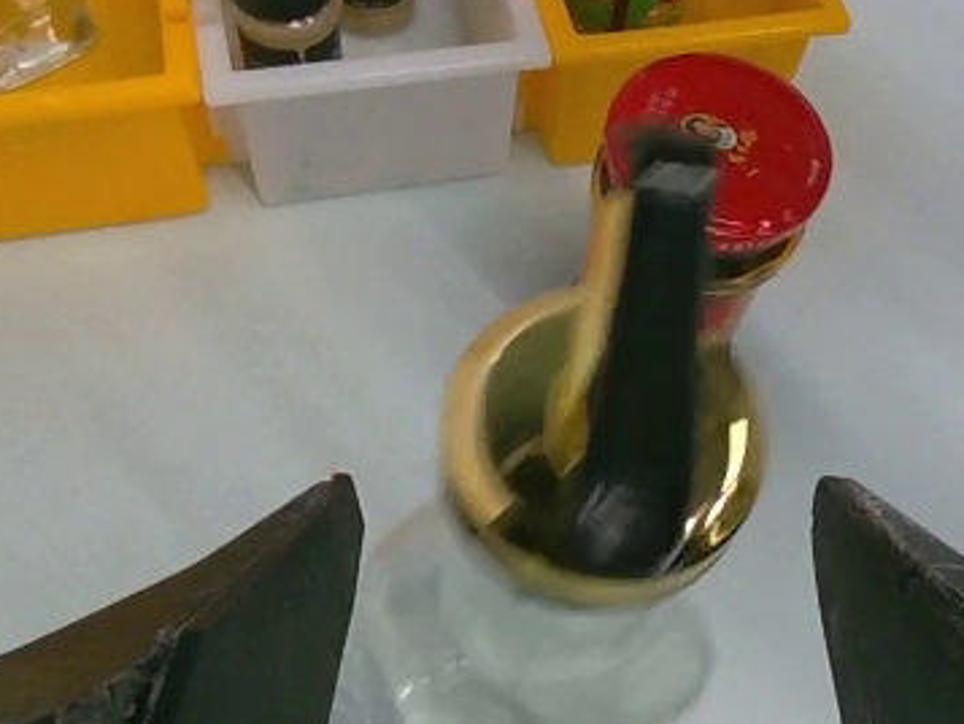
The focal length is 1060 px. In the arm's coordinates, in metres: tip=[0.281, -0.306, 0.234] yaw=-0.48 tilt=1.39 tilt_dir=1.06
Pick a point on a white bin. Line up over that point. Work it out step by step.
White bin: pixel (414, 109)
Going straight down, the gripper lands at: (581, 506)
Error right in the picture: about -0.042 m
Error up in the picture: about 0.221 m
Picture right, in the arm's axes = (cos(yaw), sin(yaw)) = (cos(-0.48), sin(-0.48)) = (0.887, -0.462)
Picture up, in the arm's axes = (-sin(yaw), cos(yaw)) = (0.462, 0.887)
Move = error right * picture right + error up * picture up = -0.042 * (0.887, -0.462) + 0.221 * (0.462, 0.887) = (0.065, 0.215) m
Target = tip + move = (0.281, -0.306) + (0.065, 0.215) = (0.346, -0.091) m
Distance to move = sqrt(0.065^2 + 0.215^2) = 0.225 m
Lined up before moving (within 0.02 m)? 0.225 >= 0.02, so no
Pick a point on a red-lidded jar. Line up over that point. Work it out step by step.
Red-lidded jar: pixel (727, 101)
Going straight down, the gripper lands at: (581, 506)
Error right in the picture: about 0.053 m
Error up in the picture: about 0.161 m
Picture right, in the arm's axes = (cos(yaw), sin(yaw)) = (cos(-0.48), sin(-0.48)) = (0.887, -0.462)
Picture up, in the arm's axes = (-sin(yaw), cos(yaw)) = (0.462, 0.887)
Move = error right * picture right + error up * picture up = 0.053 * (0.887, -0.462) + 0.161 * (0.462, 0.887) = (0.121, 0.118) m
Target = tip + move = (0.281, -0.306) + (0.121, 0.118) = (0.402, -0.188) m
Distance to move = sqrt(0.121^2 + 0.118^2) = 0.169 m
Lined up before moving (within 0.02 m)? 0.169 >= 0.02, so no
